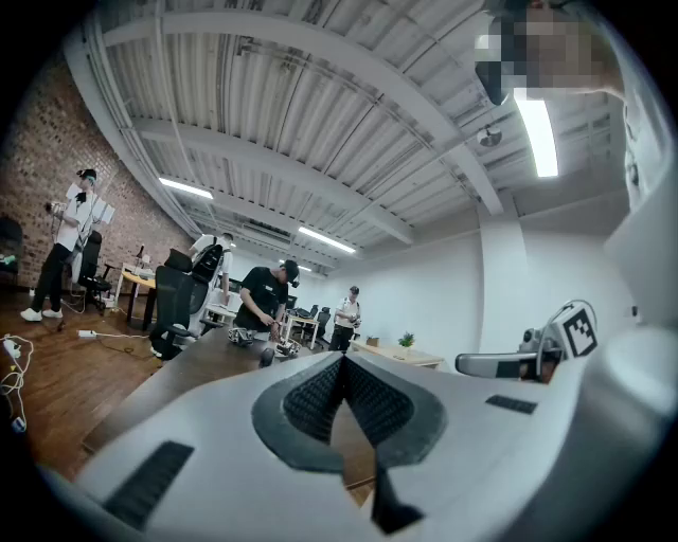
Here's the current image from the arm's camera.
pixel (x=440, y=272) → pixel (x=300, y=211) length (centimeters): 292.6
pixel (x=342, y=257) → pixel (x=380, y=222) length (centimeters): 278.1
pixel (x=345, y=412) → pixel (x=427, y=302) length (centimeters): 237.4
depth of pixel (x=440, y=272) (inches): 92.3
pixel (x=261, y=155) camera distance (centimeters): 174.7
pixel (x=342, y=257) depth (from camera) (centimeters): 521.9
